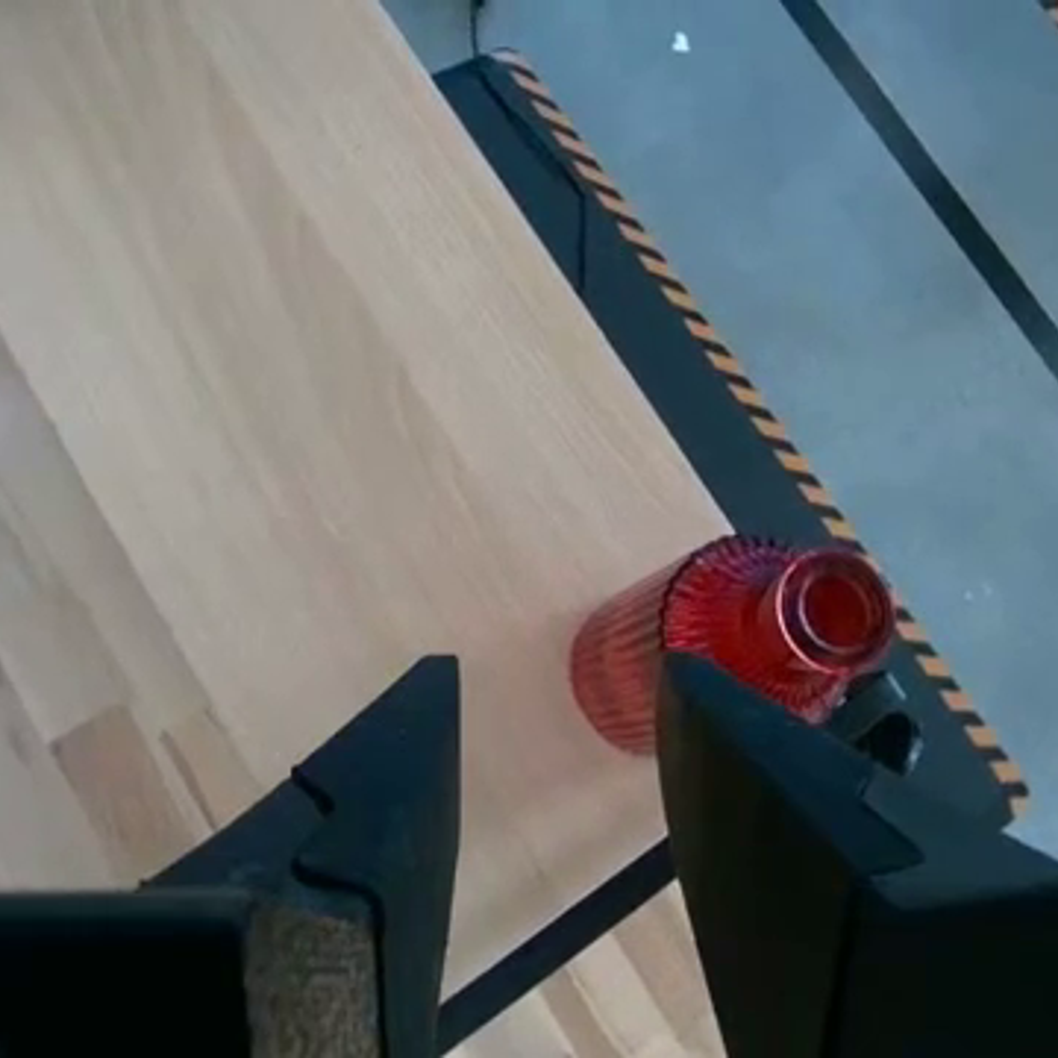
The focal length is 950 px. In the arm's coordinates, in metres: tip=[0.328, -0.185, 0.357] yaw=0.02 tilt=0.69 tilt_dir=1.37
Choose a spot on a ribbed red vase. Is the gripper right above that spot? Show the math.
Ribbed red vase: pixel (780, 612)
Spot straight below the gripper: (362, 797)
Gap right in the image ≈ 0.080 m
Gap up in the image ≈ 0.034 m
Image right, in the arm's axes = (cos(yaw), sin(yaw)) = (cos(0.02), sin(0.02)) = (1.000, 0.020)
Image up, in the arm's axes = (-sin(yaw), cos(yaw)) = (-0.020, 1.000)
Move = gap right × image right + gap up × image up = 0.080 × (1.000, 0.020) + 0.034 × (-0.020, 1.000) = (0.079, 0.036) m
New position = tip + move = (0.328, -0.185) + (0.079, 0.036) = (0.407, -0.149) m
Length of the move = √(0.079² + 0.036²) = 0.087 m
Lined up (within 0.02 m)? 0.087 ≥ 0.02, so no
